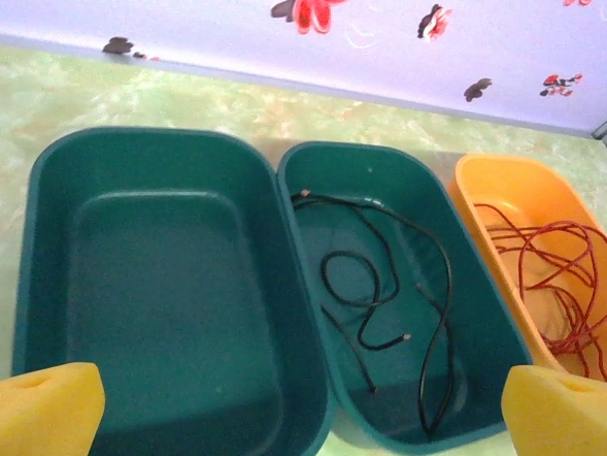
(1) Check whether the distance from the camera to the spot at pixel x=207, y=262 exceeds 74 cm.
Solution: No.
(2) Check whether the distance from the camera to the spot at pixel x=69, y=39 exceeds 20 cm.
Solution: Yes.
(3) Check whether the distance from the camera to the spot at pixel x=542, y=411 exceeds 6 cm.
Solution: Yes.
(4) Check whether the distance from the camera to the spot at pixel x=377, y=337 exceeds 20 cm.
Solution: Yes.
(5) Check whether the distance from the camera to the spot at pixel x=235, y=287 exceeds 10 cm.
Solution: Yes.
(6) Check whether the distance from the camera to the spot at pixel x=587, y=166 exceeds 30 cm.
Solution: Yes.
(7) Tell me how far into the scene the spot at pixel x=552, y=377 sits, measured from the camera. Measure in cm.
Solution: 8.2 cm.
